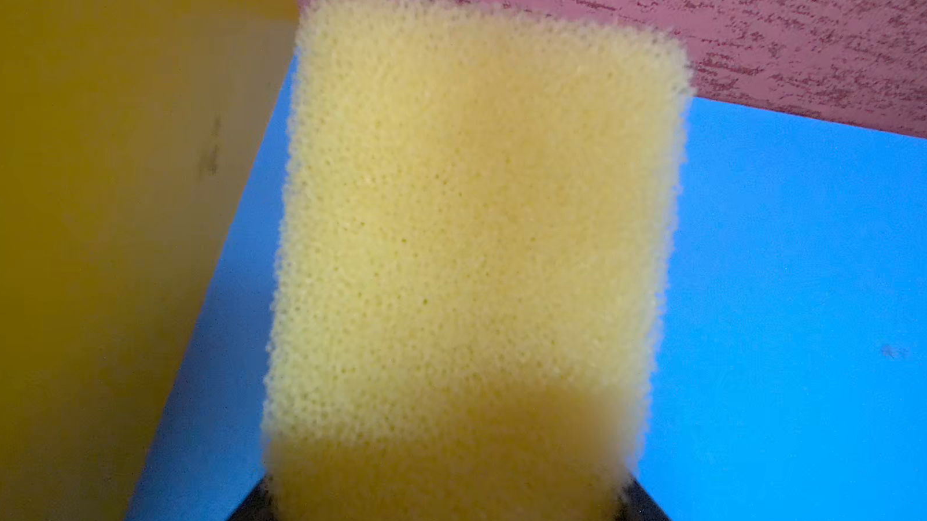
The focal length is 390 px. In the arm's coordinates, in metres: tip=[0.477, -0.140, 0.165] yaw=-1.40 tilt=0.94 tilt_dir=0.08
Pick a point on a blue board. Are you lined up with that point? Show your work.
Blue board: pixel (827, 309)
Going straight down, the gripper lands at: (442, 452)
Gap right in the image ≈ 0.132 m
Gap up in the image ≈ 0.039 m
Image right, in the arm's axes = (cos(yaw), sin(yaw)) = (cos(-1.40), sin(-1.40)) = (0.170, -0.985)
Image up, in the arm's axes = (-sin(yaw), cos(yaw)) = (0.985, 0.170)
Move = gap right · image right + gap up · image up = 0.132 · (0.170, -0.985) + 0.039 · (0.985, 0.170) = (0.061, -0.123) m
New position = tip + move = (0.477, -0.140) + (0.061, -0.123) = (0.538, -0.263) m
Distance to move = √(0.061² + (-0.123)²) = 0.137 m
Lined up (within 0.02 m)? 0.137 ≥ 0.02, so no
